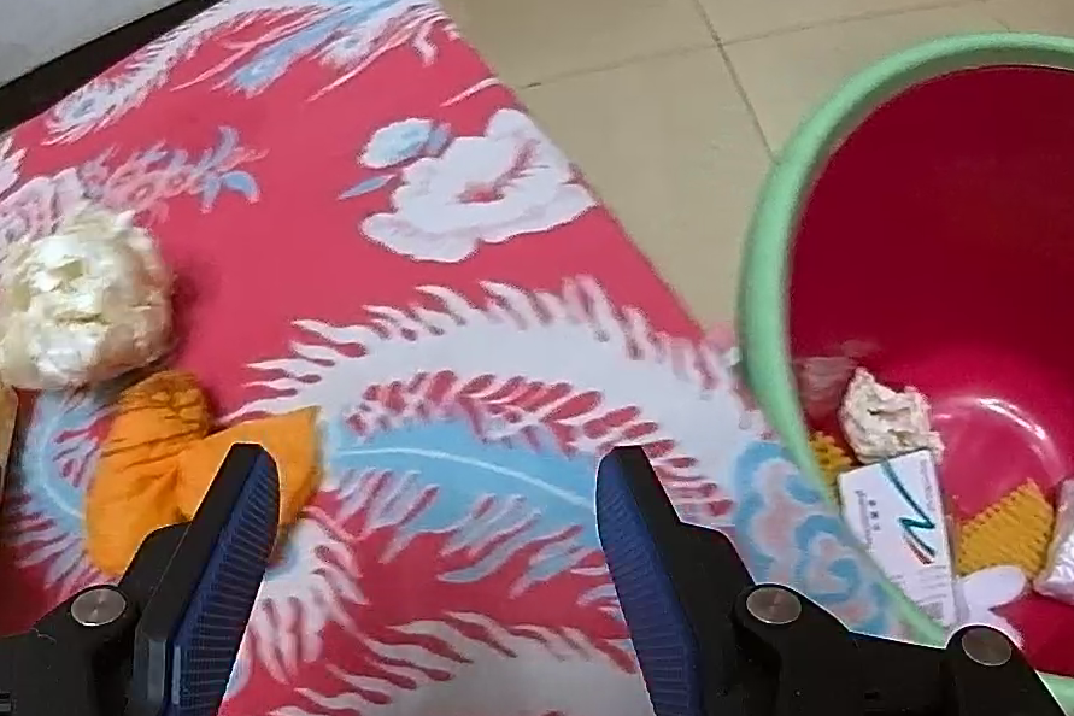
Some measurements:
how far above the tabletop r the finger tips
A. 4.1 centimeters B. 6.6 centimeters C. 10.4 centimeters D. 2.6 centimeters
A
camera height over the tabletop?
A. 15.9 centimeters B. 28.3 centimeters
A
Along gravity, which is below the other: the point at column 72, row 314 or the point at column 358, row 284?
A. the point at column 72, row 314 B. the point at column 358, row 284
B
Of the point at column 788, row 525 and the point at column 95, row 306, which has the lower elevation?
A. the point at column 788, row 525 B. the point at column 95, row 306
A
